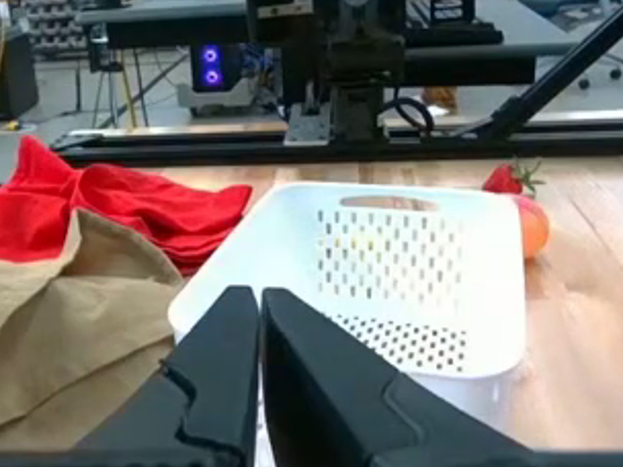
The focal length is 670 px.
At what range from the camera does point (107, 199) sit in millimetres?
550

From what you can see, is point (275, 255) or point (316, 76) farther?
point (316, 76)

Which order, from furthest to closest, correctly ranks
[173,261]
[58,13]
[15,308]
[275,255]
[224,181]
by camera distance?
[58,13], [224,181], [173,261], [275,255], [15,308]

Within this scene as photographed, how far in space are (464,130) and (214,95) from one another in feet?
9.272

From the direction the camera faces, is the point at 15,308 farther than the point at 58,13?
No

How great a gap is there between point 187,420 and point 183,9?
3.390ft

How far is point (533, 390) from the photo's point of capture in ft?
1.298

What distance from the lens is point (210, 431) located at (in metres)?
0.061

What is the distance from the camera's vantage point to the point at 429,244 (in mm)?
415

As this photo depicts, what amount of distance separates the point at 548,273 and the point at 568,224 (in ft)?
0.292

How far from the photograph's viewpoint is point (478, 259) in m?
0.405

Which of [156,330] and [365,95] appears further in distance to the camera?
[365,95]

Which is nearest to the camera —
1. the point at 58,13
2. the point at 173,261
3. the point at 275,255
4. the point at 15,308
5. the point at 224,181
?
the point at 15,308

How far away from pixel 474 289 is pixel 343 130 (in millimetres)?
356

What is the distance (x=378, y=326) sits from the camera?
1.339 feet

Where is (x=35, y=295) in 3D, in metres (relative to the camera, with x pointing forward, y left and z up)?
(0.346, 0.151, -0.035)

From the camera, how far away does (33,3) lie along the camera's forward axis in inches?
164.56

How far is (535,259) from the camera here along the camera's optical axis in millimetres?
529

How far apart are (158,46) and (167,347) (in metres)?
0.779

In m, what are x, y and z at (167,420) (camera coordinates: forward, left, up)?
(0.062, 0.014, -0.018)

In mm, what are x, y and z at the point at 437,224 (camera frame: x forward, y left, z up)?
(411, -72, 6)

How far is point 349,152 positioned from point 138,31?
492 millimetres

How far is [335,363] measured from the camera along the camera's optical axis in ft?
0.257
